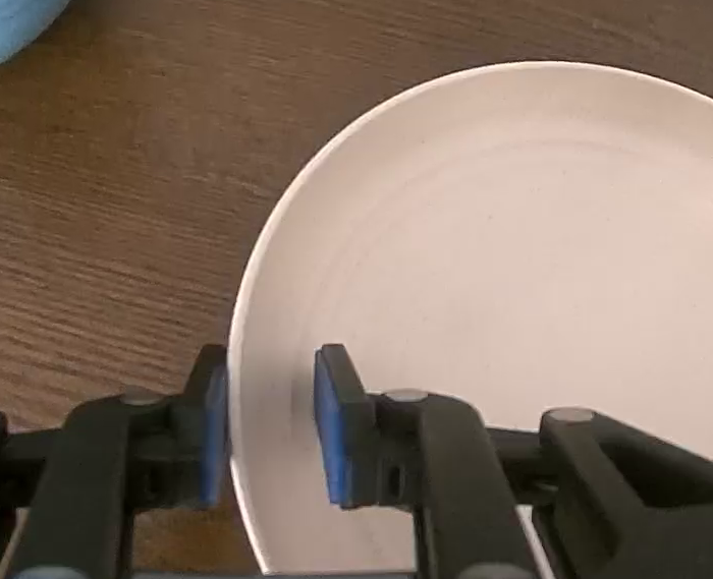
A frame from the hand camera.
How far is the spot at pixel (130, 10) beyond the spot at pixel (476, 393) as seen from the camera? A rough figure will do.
7 cm more distance.
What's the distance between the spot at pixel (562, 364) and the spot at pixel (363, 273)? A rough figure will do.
That's roughly 6 cm.
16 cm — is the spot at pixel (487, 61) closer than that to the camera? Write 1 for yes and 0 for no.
0
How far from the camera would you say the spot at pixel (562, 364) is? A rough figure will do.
About 20 cm from the camera.
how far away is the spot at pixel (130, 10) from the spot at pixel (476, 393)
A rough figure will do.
It's about 18 cm.
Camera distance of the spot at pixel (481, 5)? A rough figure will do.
Roughly 28 cm.
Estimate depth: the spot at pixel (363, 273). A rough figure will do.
About 19 cm.
